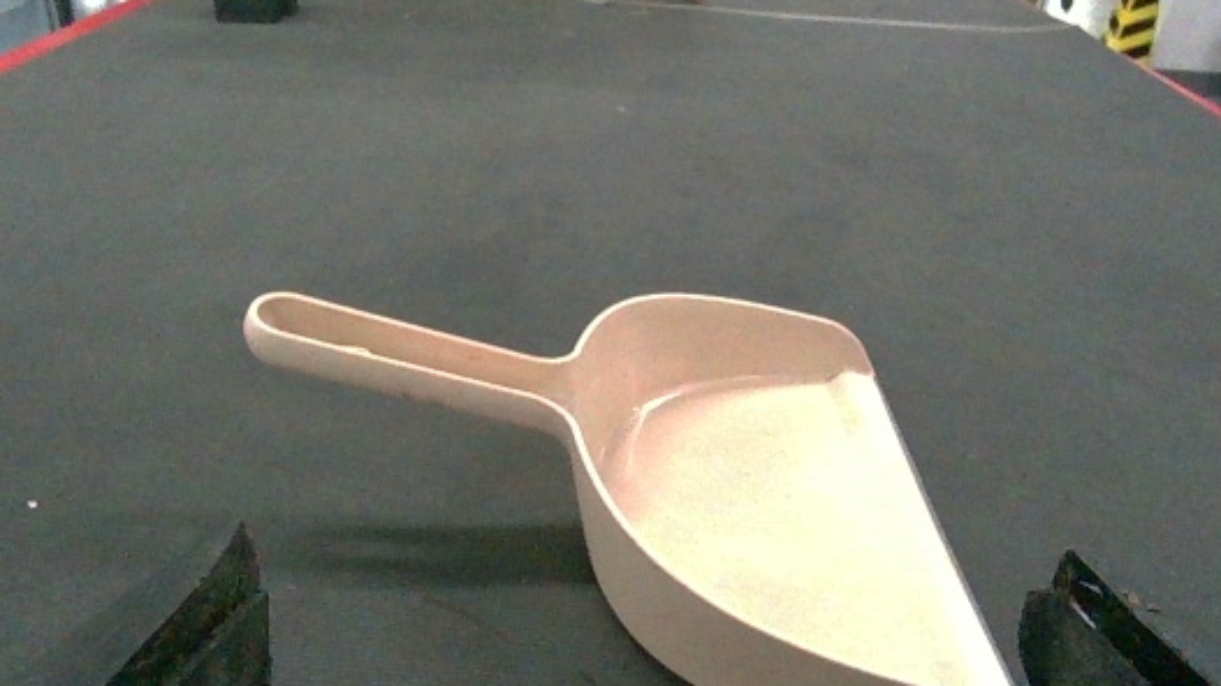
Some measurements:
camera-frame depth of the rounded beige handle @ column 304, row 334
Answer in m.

0.366

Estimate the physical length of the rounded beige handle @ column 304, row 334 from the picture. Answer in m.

0.122

